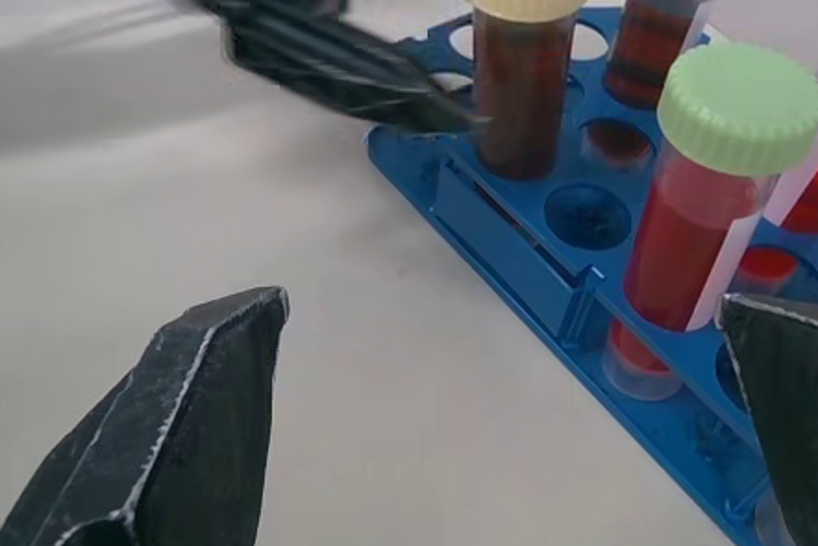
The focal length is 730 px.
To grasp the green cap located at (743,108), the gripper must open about 0.033 m.
